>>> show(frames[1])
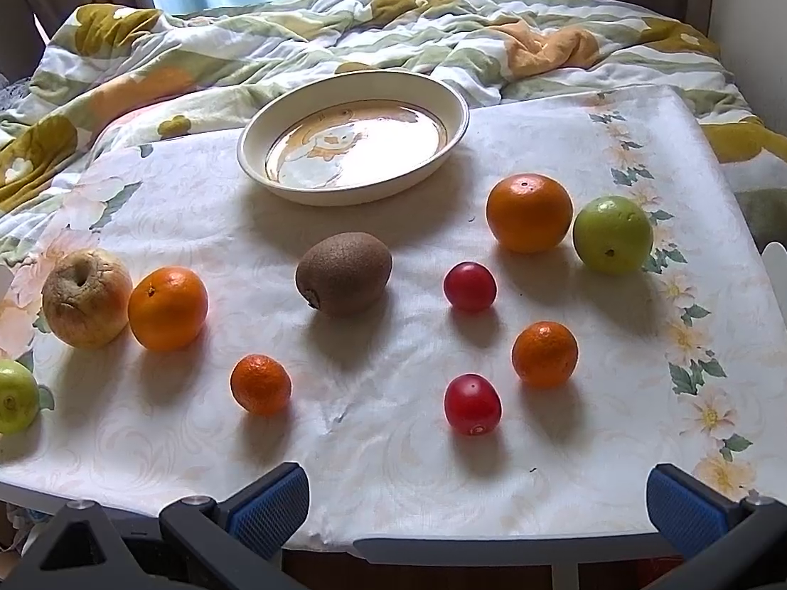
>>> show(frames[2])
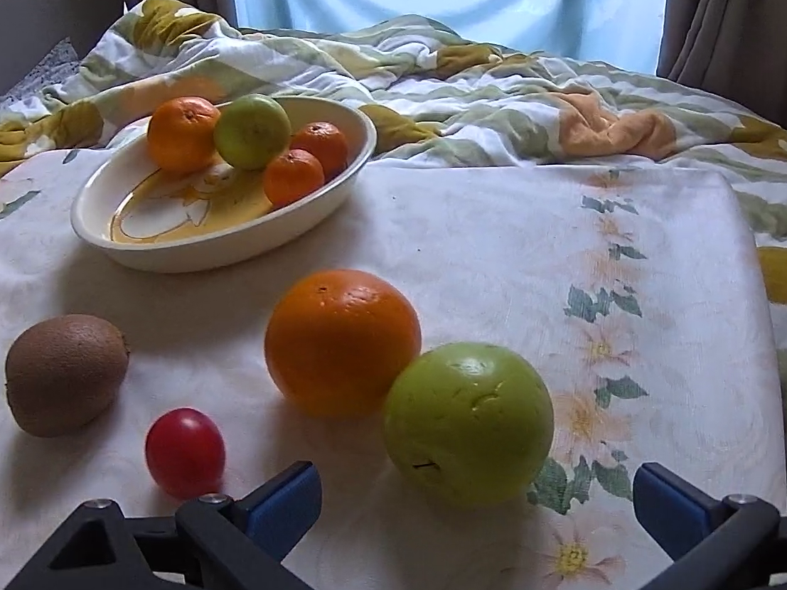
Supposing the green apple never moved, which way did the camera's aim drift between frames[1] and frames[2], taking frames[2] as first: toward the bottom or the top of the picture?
The bottom.

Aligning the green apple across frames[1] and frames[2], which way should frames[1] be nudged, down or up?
Down.

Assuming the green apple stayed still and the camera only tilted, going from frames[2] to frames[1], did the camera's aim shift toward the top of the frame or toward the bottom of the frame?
Toward the bottom of the frame.

